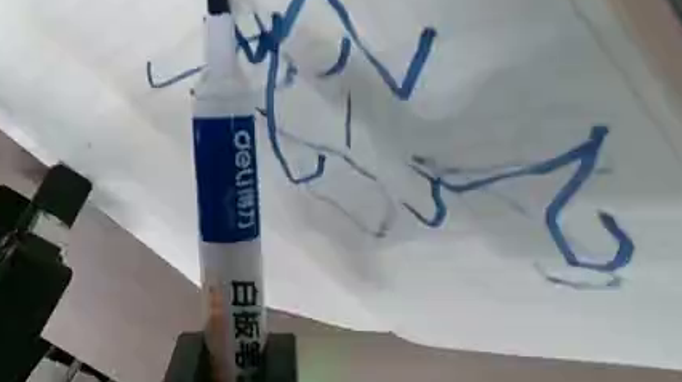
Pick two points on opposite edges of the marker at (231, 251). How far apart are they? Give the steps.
Actual size ≈ 1.3 cm
Edges: (200, 253), (259, 250)
Size in pixels = √((259 - 200)² + (253 - 250)²) = 59 px
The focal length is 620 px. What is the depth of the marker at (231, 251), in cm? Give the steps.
Depth = focal length · actual size / size in pixels = 620 · 1.3 / 59 = 13.7 cm
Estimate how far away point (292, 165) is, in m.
0.18
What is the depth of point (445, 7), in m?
0.12
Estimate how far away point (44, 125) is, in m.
0.26
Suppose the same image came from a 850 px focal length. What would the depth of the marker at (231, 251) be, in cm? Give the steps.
Depth = focal length · actual size / size in pixels = 850 · 1.3 / 59 = 18.7 cm
